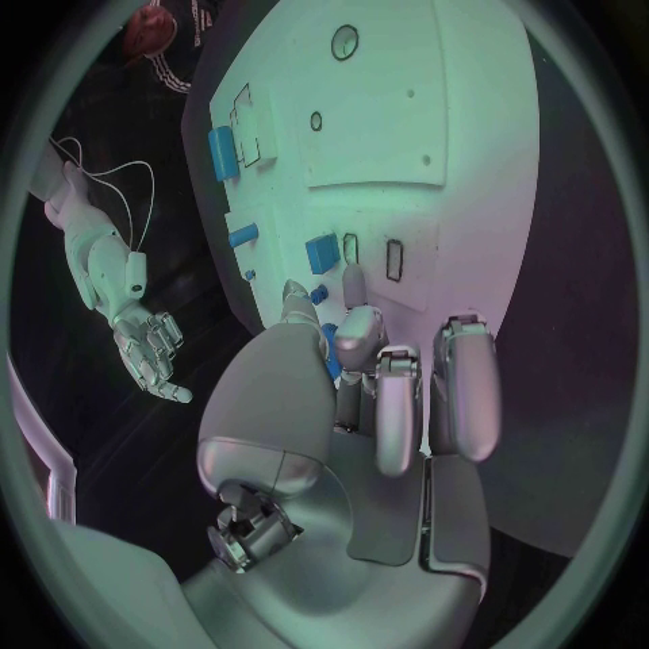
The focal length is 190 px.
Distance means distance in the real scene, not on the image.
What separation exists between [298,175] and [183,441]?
76.5 centimetres

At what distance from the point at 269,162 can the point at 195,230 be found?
97.3 cm

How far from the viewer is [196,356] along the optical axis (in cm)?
80.3

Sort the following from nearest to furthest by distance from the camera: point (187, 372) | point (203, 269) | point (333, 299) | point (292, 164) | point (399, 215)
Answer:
point (399, 215), point (292, 164), point (333, 299), point (187, 372), point (203, 269)

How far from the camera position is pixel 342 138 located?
0.099m

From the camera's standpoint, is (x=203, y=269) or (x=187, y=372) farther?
(x=203, y=269)

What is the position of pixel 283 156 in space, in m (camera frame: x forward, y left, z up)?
(0.148, 0.043, 0.131)

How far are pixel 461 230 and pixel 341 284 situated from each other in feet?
0.369

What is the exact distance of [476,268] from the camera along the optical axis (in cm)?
8.7

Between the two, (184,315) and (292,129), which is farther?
(184,315)

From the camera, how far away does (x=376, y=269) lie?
0.132m

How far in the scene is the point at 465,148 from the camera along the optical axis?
6.2 cm

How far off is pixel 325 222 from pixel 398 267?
0.069 metres

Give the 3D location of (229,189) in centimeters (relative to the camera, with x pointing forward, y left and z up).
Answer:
(24.7, 16.3, 17.8)

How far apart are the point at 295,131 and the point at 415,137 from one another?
0.106m

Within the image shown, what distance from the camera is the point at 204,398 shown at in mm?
630

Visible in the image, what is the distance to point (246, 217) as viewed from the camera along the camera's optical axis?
227 millimetres

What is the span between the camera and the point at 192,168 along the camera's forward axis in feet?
1.145

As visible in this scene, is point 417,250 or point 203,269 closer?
point 417,250

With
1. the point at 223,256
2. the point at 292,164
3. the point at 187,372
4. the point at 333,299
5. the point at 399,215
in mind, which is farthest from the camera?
the point at 187,372

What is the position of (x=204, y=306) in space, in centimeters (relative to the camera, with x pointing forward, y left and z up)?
(94.7, 73.0, 8.8)

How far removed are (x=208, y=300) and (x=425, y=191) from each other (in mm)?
1158

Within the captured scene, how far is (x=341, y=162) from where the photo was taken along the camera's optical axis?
109 millimetres
